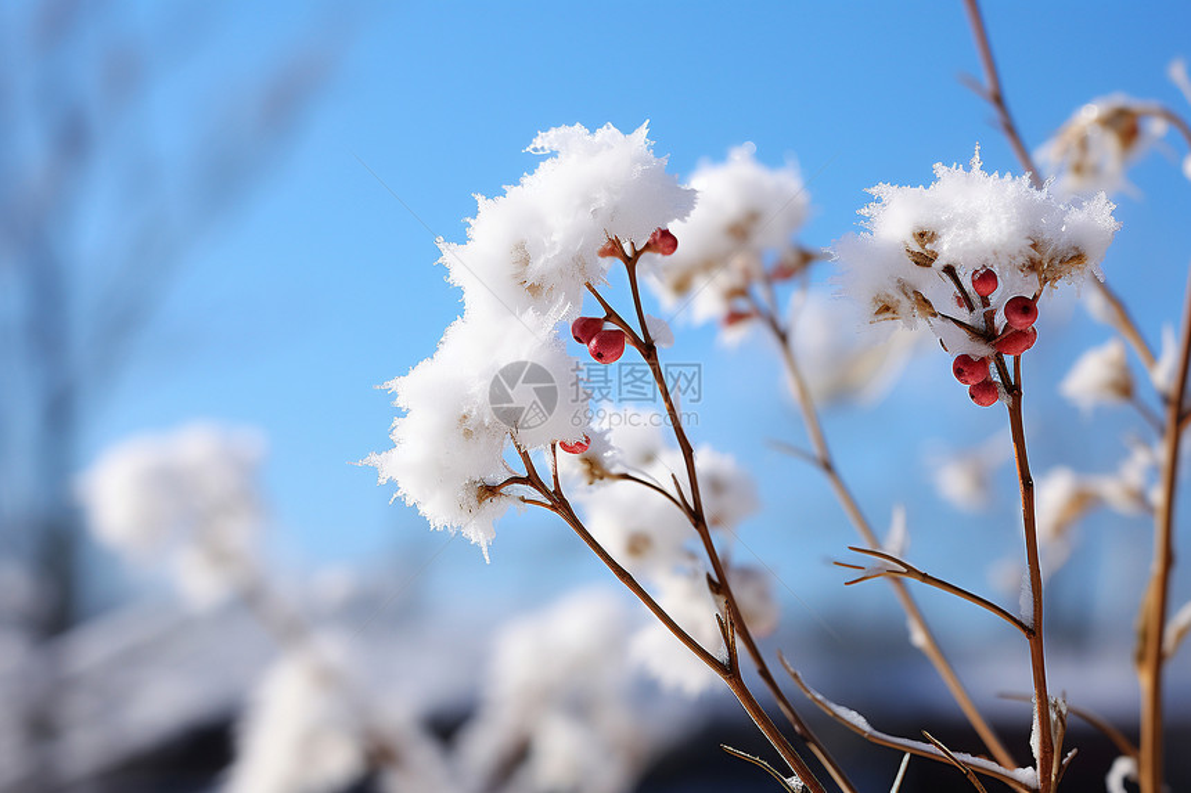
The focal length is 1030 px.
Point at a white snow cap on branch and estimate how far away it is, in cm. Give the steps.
Position in the image: (968, 247)
Endpoints: (844, 271), (1118, 224)
Apparent size = sqrt((1118 - 844)^2 + (271 - 224)^2) = 278 px
Real size: about 6.2 cm
Distance = focal length * real size / apparent size = 1030 * 6.2 / 278 = 23.0 cm
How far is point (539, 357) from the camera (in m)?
0.230
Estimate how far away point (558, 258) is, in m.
0.241
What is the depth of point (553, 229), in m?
0.244
